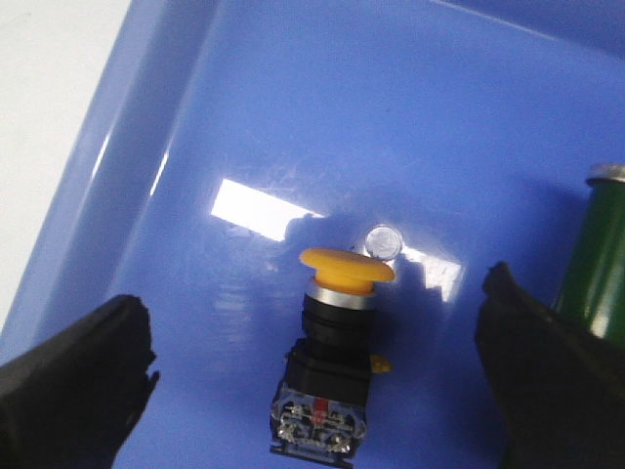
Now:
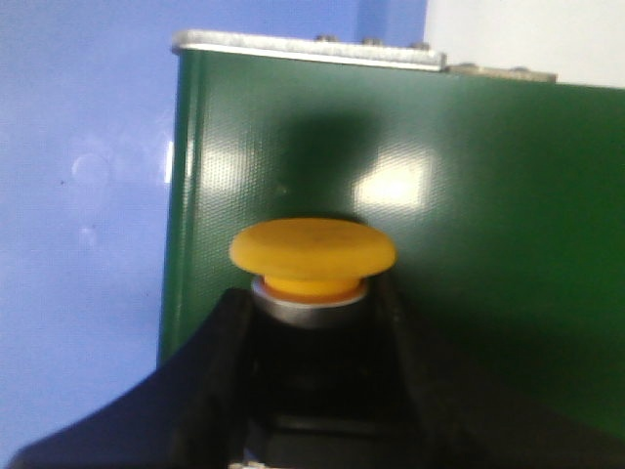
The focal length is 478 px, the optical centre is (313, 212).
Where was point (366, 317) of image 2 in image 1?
moved
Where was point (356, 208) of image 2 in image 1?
out of view
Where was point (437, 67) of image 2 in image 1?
out of view
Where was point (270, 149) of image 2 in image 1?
out of view
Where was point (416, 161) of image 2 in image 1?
out of view
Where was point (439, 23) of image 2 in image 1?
out of view
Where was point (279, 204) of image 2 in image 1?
out of view
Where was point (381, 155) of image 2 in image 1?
out of view
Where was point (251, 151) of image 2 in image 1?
out of view
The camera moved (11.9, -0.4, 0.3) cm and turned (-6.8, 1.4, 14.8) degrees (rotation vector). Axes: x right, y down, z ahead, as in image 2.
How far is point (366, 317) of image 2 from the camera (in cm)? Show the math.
Match in image 1: it moved, so can't triangulate
Depth ≈ 11.6 cm
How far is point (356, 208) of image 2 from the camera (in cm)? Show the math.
Match in image 1: out of view, so can't triangulate
Depth ≈ 14.8 cm
